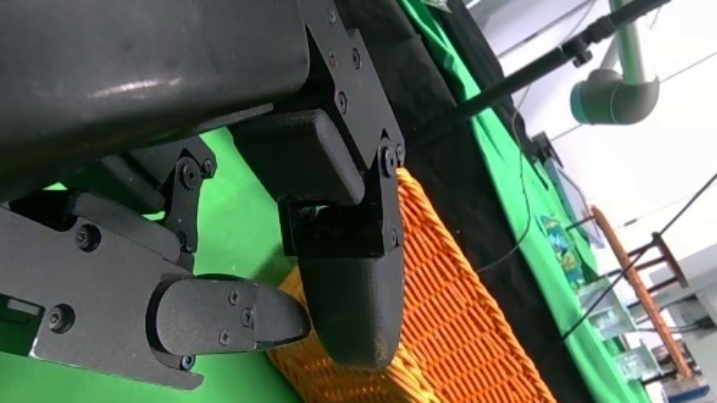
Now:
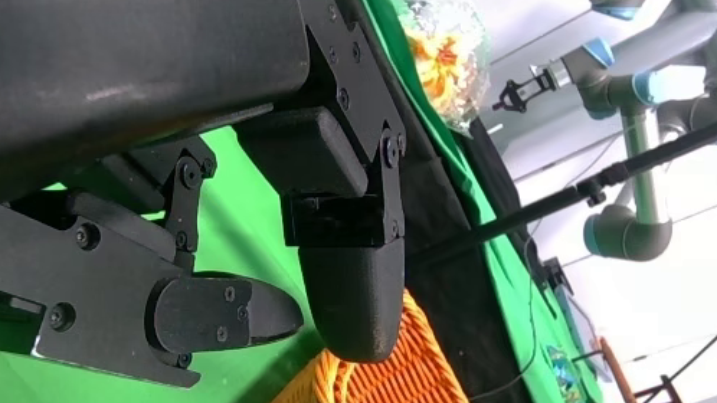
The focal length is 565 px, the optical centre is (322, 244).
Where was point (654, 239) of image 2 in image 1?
[641, 100]
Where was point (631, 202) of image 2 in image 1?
[617, 64]
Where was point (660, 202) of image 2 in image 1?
[646, 60]
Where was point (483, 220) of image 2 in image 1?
[468, 96]
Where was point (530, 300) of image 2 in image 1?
[521, 172]
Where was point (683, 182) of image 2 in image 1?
[669, 37]
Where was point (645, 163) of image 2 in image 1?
[630, 14]
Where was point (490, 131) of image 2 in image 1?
[468, 6]
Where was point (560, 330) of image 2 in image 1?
[552, 200]
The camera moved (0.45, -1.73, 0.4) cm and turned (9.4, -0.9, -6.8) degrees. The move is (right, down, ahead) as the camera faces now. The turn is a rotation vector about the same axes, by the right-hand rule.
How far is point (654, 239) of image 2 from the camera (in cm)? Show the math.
Same point in image 1: (641, 100)
Lens distortion: small
Without the rotation = (641, 100) rotated by (-9.4, 0.9, 6.8) degrees = (655, 233)
Parallax in y = 233 − 239 = -6 px, too small to triangulate
Depth ≈ 120.7 cm
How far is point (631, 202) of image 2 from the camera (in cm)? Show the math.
Same point in image 1: (617, 64)
Lens distortion: small
Without the rotation = (617, 64) rotated by (-9.4, 0.9, 6.8) degrees = (632, 196)
Parallax in y = 196 − 202 = -6 px, too small to triangulate
Depth ≈ 127.6 cm
